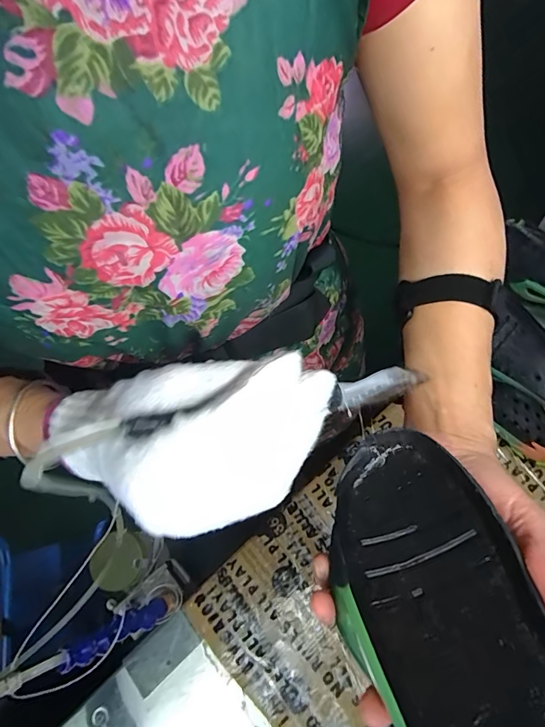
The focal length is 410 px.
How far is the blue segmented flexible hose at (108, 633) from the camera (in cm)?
43.5
